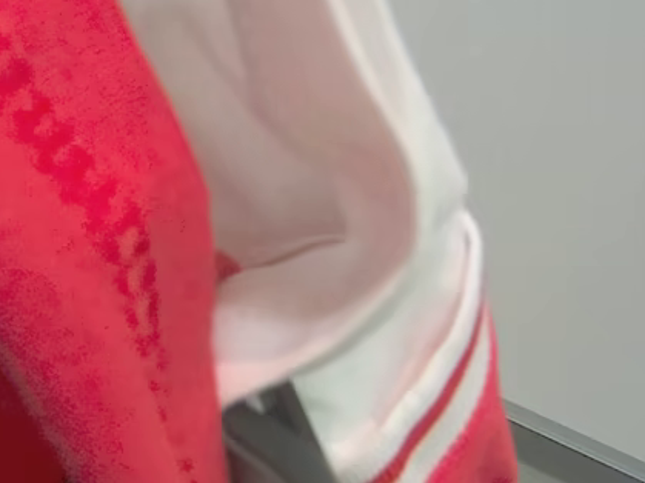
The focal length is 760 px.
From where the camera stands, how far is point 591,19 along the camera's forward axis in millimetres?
623

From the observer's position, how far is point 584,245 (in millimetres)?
691

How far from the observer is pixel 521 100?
0.670 metres

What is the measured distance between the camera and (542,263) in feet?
2.349

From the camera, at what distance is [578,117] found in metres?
0.655

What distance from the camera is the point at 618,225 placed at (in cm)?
67.2

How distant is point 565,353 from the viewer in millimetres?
737

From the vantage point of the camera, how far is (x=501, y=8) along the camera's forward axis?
0.649 metres

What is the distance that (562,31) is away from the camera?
63.6cm
